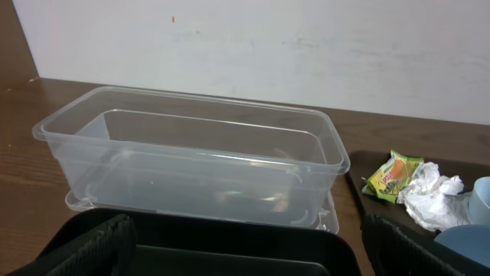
In image coordinates, the gripper lies on the following side of the tissue at [436, 206]: left.
Side of the small light-blue dish at [467, 238] the gripper is on (as seen in the image): left
